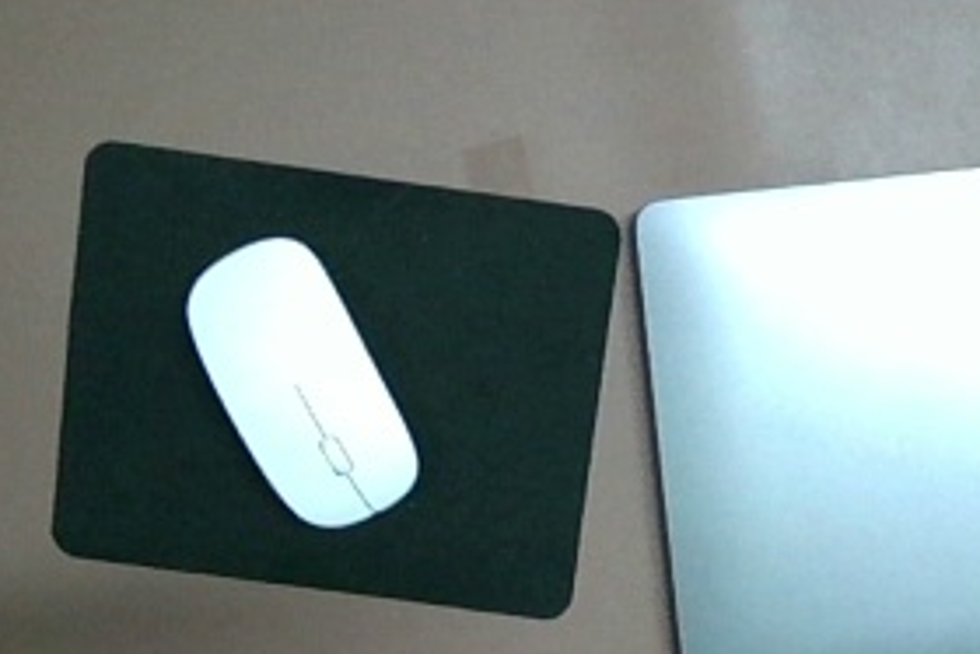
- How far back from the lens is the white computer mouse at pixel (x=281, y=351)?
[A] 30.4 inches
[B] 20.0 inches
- B
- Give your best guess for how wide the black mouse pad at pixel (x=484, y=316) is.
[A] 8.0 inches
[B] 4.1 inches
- A
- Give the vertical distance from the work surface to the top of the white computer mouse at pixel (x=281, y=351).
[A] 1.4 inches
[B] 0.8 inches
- B
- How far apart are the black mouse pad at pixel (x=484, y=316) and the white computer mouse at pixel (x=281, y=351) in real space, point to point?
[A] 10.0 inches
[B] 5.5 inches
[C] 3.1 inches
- C
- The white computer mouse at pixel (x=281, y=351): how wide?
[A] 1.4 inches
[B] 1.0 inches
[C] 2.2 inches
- C
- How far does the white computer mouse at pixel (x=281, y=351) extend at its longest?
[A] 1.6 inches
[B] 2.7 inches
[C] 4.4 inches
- C
